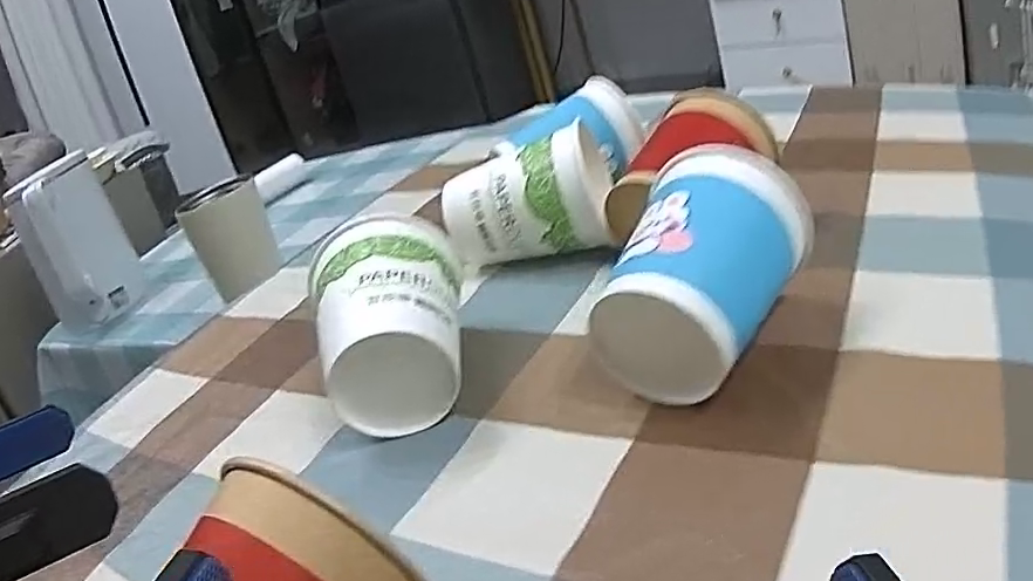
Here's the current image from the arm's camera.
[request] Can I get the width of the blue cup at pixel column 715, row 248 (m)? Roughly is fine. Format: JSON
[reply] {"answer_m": 0.06}
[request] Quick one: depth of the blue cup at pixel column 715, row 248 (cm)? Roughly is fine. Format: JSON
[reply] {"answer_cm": 25}
